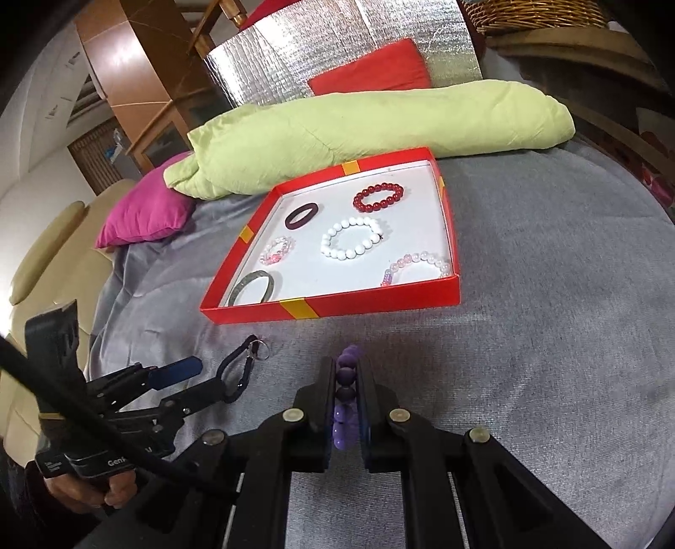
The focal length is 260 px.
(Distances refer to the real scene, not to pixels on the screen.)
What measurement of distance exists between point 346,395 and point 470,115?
1.258 feet

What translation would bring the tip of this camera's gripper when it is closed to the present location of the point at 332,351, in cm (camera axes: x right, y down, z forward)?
(-0.9, 0.5, 6.8)

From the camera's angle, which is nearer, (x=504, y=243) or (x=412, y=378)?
(x=412, y=378)

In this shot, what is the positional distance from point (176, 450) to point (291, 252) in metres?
0.261

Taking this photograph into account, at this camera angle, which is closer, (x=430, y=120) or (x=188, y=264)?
(x=430, y=120)

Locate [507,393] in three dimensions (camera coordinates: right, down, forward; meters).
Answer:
(0.100, 0.058, 0.126)

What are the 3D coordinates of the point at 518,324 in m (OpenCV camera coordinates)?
(0.123, 0.019, 0.151)

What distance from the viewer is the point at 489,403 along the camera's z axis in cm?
12.8

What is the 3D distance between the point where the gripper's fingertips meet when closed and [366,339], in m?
0.065

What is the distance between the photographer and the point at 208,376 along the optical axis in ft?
0.758

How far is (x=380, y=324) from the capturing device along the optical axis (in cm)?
19.6

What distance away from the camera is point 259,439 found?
6.3 centimetres

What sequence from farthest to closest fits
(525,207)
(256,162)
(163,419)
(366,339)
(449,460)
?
(256,162)
(525,207)
(366,339)
(163,419)
(449,460)

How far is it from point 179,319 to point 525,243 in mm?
442

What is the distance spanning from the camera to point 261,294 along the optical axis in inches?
10.83

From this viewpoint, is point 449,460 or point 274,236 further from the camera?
point 274,236

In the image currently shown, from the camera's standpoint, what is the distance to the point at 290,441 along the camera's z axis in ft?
0.227

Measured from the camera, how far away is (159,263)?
1.948 ft

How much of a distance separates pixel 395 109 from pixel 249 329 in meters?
0.361

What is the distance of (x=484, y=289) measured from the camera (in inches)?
7.11

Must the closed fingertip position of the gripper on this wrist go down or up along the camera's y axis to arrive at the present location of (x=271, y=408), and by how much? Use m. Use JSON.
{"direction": "down", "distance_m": 0.049}

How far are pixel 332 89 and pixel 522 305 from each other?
930mm

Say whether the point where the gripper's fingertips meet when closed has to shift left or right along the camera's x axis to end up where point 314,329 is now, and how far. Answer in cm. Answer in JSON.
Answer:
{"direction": "left", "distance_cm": 2.5}

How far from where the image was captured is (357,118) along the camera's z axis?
12.92 inches

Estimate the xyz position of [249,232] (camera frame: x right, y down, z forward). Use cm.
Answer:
(-13.7, -9.5, 35.5)

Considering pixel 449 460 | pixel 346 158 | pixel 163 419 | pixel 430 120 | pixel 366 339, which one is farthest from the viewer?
pixel 346 158

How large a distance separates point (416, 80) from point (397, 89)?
0.073 meters
